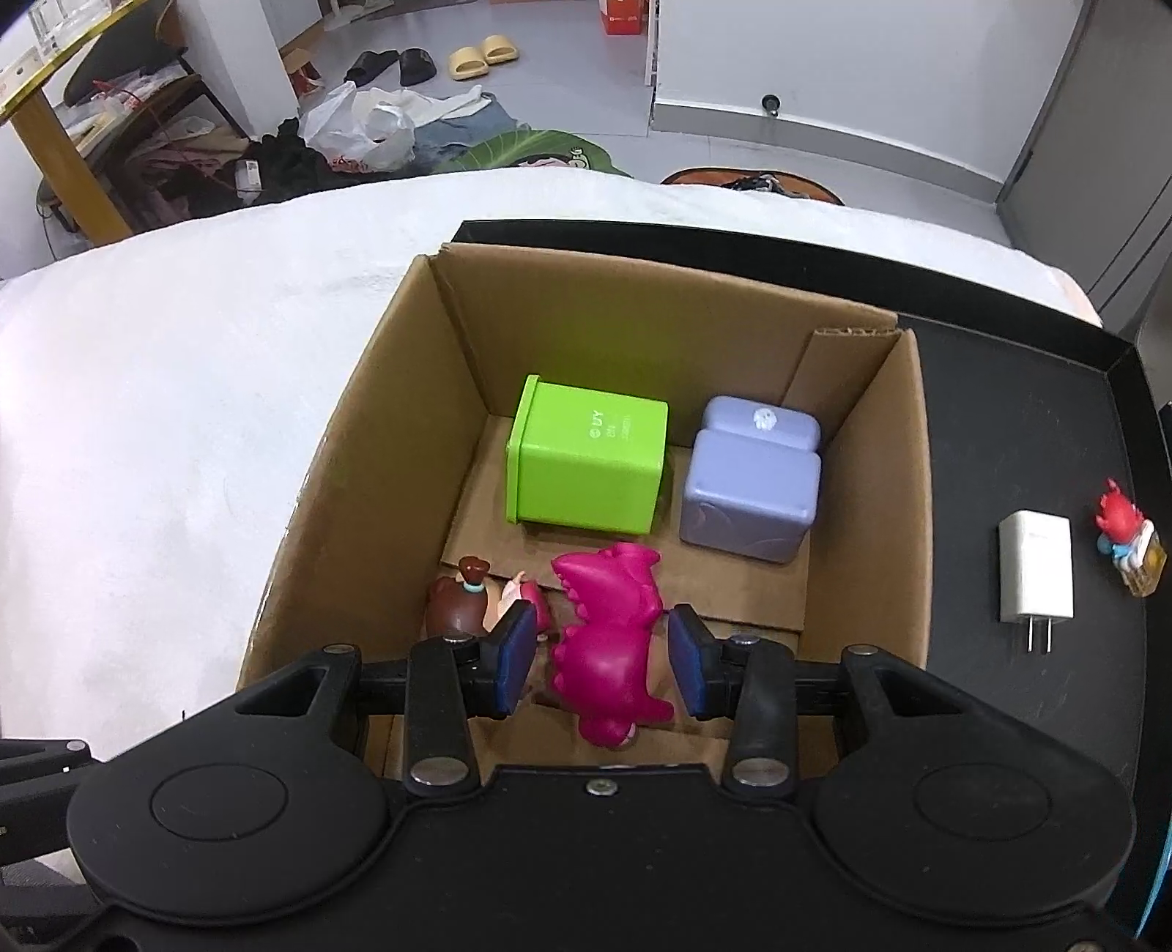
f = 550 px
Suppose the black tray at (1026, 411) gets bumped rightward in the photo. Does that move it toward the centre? No.
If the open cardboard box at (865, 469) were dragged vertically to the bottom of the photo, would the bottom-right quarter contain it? Yes.
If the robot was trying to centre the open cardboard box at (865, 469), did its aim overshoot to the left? Yes.
